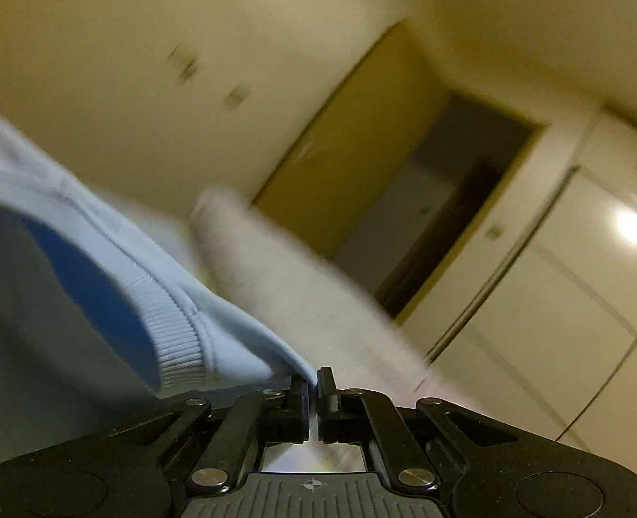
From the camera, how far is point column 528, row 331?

172.8 cm.

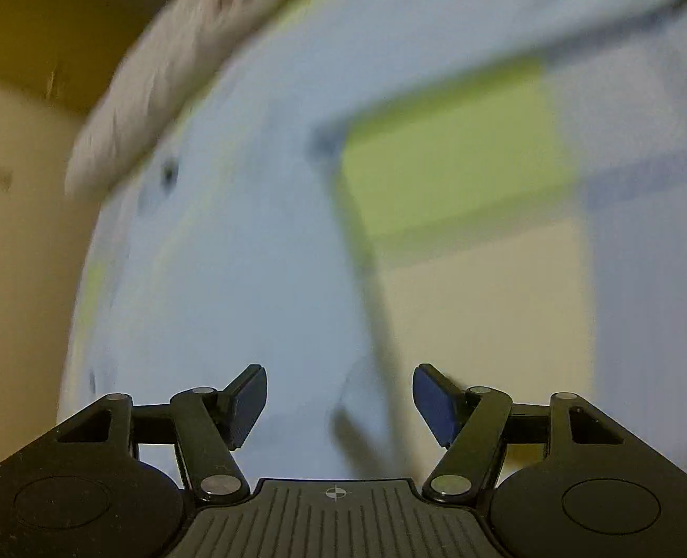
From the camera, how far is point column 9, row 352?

125.6 cm.

